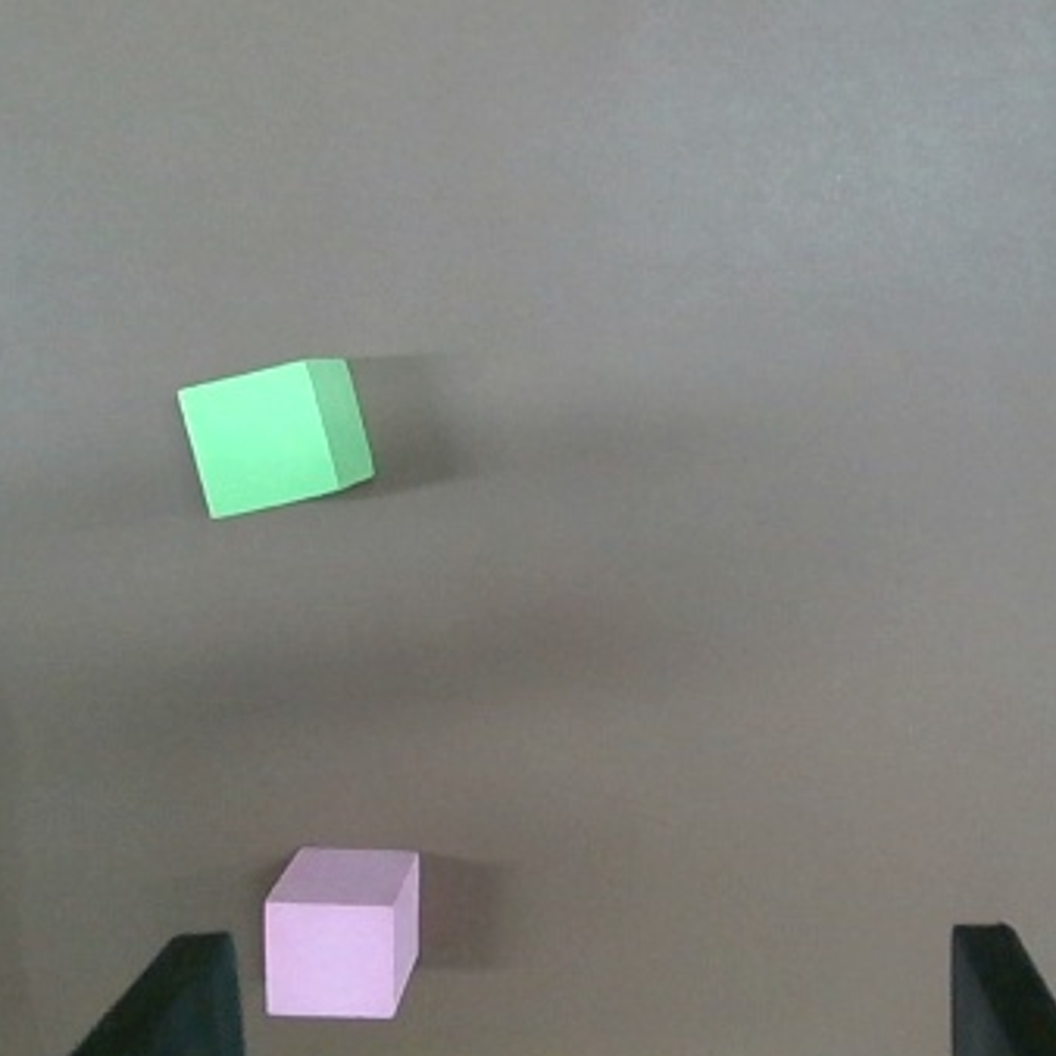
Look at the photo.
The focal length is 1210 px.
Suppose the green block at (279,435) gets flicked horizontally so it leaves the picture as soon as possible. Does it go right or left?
left

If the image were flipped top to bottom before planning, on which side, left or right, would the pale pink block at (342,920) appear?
left

